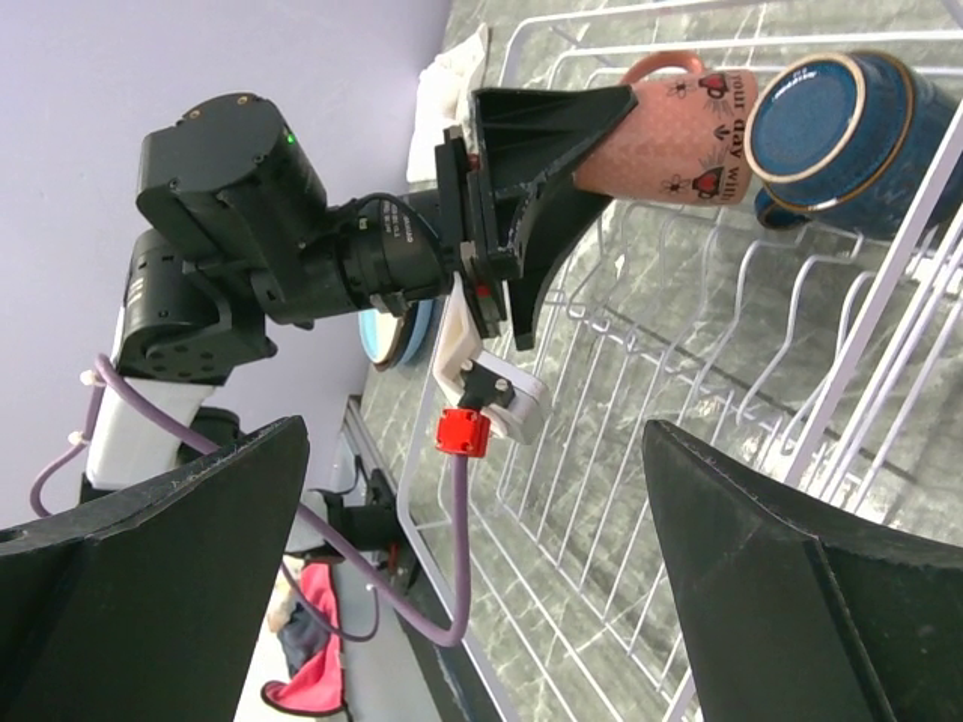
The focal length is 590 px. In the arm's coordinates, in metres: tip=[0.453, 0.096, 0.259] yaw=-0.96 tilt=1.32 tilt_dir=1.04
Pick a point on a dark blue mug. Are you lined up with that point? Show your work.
Dark blue mug: at (844, 131)
Spot straight below the gripper: (939, 452)
Gap right in the image: about 0.029 m (measured parallel to the ground, though from here the point appears left of the landing spot)
Gap up in the image: about 0.114 m
Image right, in the arm's axes = (cos(yaw), sin(yaw)) = (cos(-0.96), sin(-0.96)) = (0.574, -0.819)
Image up, in the arm's axes = (-sin(yaw), cos(yaw)) = (0.819, 0.574)
Move = gap right * image right + gap up * image up = 0.029 * (0.574, -0.819) + 0.114 * (0.819, 0.574) = (0.110, 0.042) m
Target = tip + move = (0.453, 0.096) + (0.110, 0.042) = (0.563, 0.138) m
Length of the move = sqrt(0.110^2 + 0.042^2) = 0.118 m
Lined up (within 0.02 m)? 0.118 >= 0.02, so no
